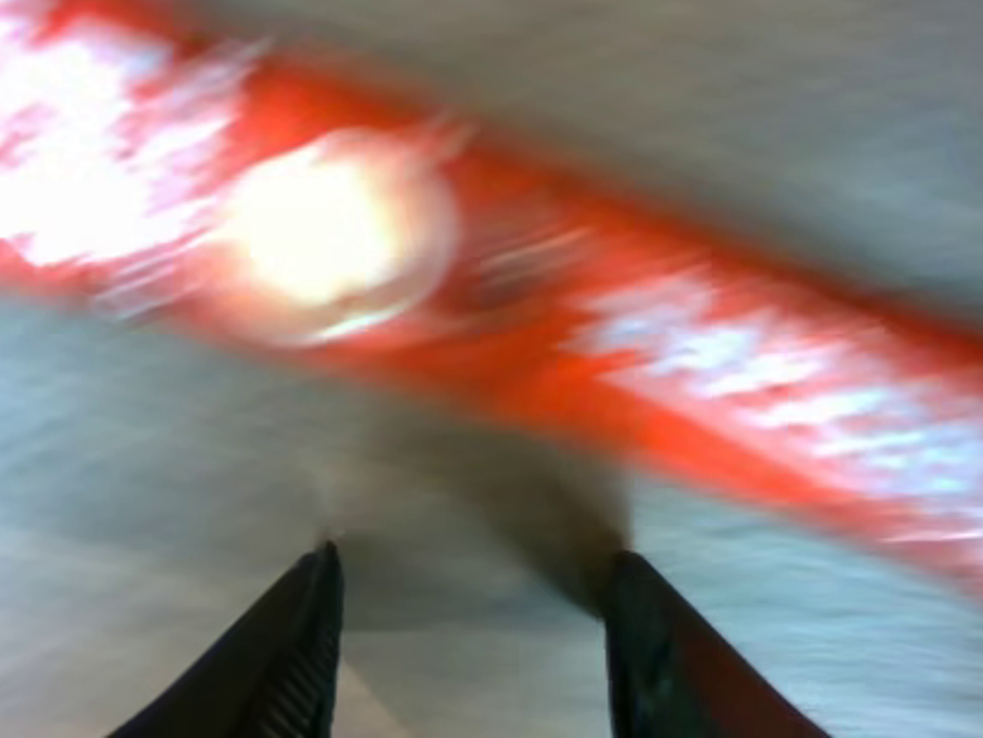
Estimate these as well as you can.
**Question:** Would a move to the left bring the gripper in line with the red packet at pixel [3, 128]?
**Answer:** Yes

